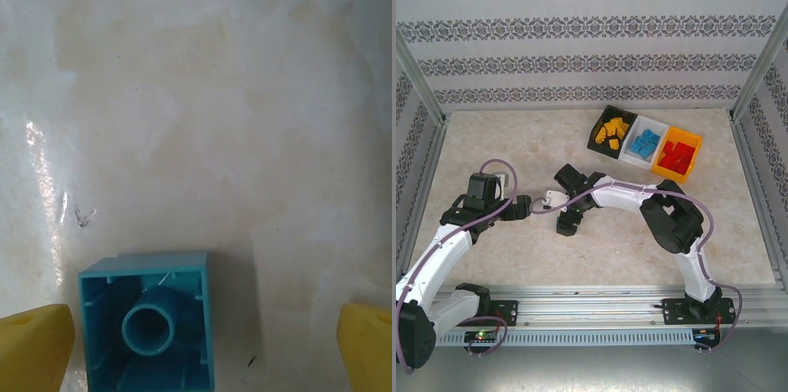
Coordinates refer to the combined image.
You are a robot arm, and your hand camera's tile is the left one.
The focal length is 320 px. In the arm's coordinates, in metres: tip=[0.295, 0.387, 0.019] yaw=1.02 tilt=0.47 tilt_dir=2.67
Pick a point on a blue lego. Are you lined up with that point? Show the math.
Blue lego: pixel (148, 322)
Going straight down, the gripper lands at: (206, 321)
Offset right in the image ≈ -0.016 m
Offset up in the image ≈ 0.001 m
Image right, in the arm's axes = (cos(yaw), sin(yaw)) = (cos(1.02), sin(1.02)) = (0.523, 0.852)
Image up, in the arm's axes = (-sin(yaw), cos(yaw)) = (-0.852, 0.523)
Move = offset right * image right + offset up * image up = -0.016 * (0.523, 0.852) + 0.001 * (-0.852, 0.523) = (-0.009, -0.013) m
Goal = tip + move = (0.295, 0.387) + (-0.009, -0.013) = (0.286, 0.374) m
Length of the move = sqrt((-0.009)^2 + (-0.013)^2) = 0.016 m
Lined up (within 0.02 m)? 0.016 < 0.02, so yes
